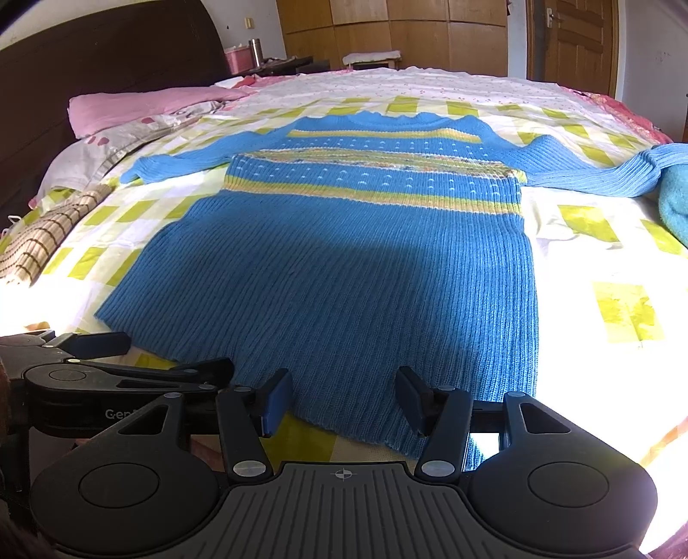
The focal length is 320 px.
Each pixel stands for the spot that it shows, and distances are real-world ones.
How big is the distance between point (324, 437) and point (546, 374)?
126mm

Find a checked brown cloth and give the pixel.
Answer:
(47, 241)

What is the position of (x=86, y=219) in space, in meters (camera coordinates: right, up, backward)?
(-0.446, 0.132, -0.409)

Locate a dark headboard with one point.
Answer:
(108,56)

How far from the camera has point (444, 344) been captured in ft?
0.560

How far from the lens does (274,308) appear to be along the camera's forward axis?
8.06 inches

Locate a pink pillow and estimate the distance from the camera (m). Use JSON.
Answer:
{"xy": [141, 108], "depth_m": 0.745}

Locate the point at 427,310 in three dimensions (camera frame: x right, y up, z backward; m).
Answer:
(0.049, -0.008, -0.187)

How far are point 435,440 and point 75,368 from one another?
0.153 metres

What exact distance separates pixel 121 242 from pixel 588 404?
467mm

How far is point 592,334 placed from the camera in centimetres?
16.1

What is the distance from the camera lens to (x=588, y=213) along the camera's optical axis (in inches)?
9.71

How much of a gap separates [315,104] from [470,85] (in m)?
0.510

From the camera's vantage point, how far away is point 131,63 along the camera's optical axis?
79.5cm

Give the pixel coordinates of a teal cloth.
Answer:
[675,202]

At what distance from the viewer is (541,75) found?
1.881 m

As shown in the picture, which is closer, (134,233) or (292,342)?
(292,342)

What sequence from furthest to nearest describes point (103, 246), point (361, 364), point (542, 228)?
1. point (103, 246)
2. point (542, 228)
3. point (361, 364)

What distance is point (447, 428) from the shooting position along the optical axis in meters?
0.071

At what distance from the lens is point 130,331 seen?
0.702 feet

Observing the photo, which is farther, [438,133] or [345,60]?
[345,60]
